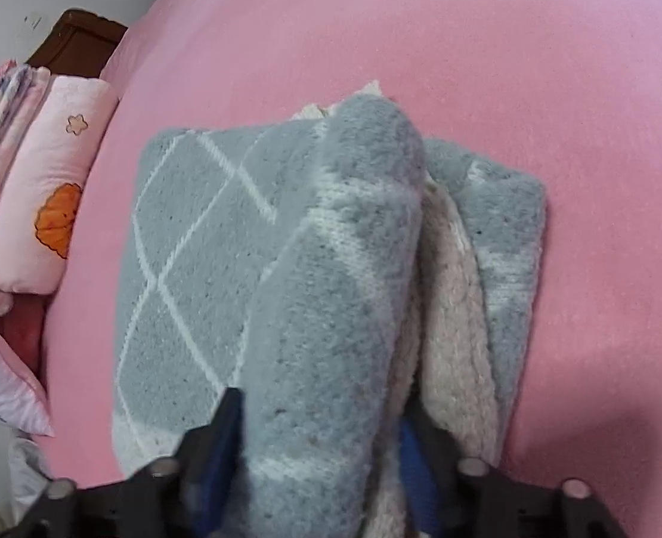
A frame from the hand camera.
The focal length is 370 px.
> Point x=412, y=90 — depth?
A. 0.160 m
B. 0.340 m
A. 0.160 m
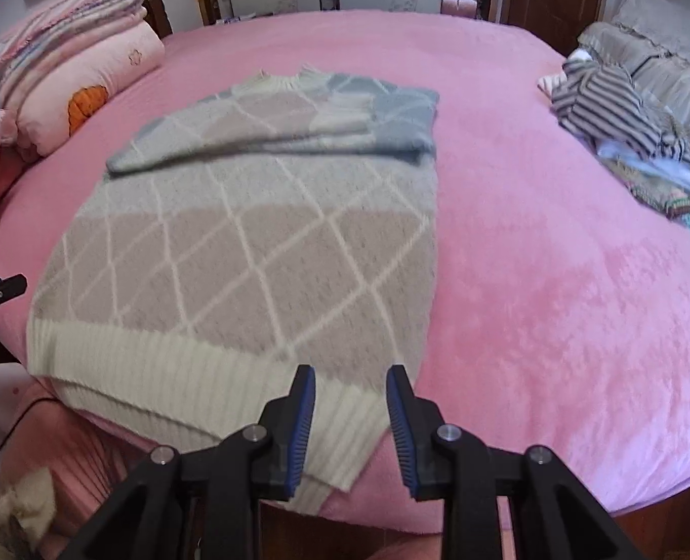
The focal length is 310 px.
> Point x=136, y=188 — depth?
A. 0.310 m
B. 0.157 m
A. 0.310 m
